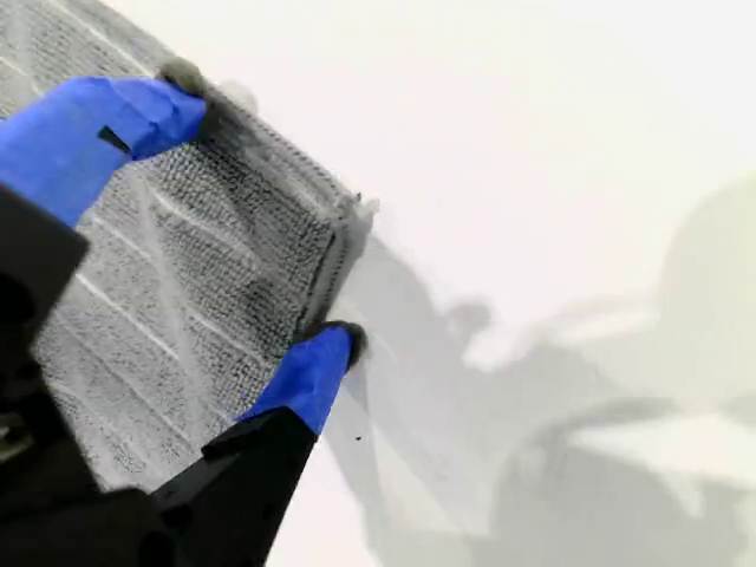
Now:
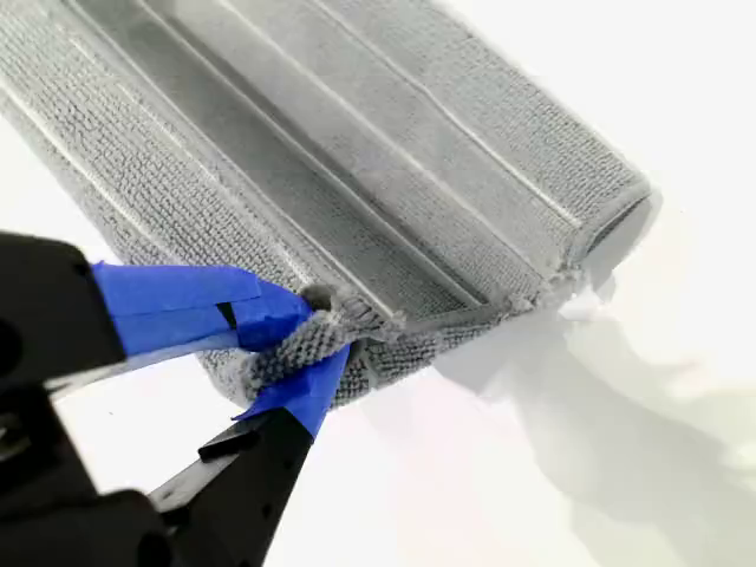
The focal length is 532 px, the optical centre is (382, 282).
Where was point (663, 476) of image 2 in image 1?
out of view
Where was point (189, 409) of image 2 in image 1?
out of view
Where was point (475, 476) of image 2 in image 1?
out of view
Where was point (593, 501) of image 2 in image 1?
out of view
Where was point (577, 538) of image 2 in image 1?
out of view
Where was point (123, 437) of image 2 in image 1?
out of view
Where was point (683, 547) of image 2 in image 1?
out of view
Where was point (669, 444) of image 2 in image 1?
out of view
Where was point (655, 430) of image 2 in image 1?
out of view
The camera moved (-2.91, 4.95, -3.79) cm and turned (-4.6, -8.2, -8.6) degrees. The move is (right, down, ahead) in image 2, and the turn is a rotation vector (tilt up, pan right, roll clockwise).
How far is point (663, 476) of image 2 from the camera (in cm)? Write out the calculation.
In image 1: out of view, so can't triangulate
Depth by eye ≈ 18.0 cm
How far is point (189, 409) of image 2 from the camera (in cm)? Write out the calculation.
In image 1: out of view, so can't triangulate
Depth by eye ≈ 28.2 cm
